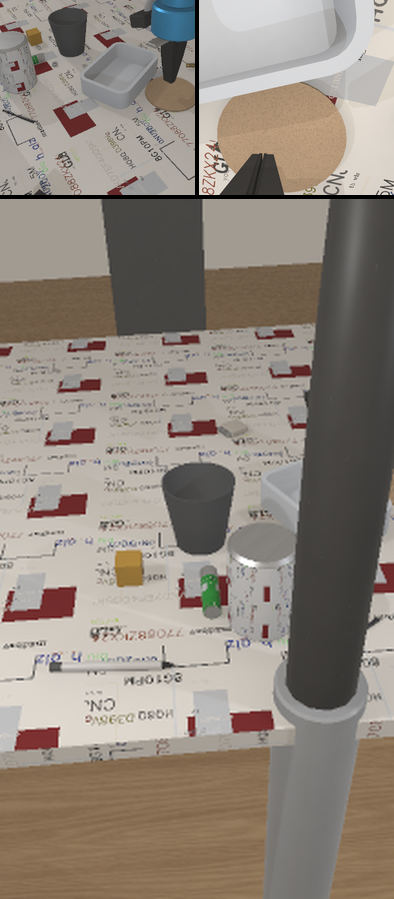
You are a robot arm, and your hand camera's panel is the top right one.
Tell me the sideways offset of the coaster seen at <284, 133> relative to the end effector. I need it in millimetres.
Right: 13 millimetres.
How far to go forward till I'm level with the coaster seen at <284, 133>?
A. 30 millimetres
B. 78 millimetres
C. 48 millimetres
A. 30 millimetres
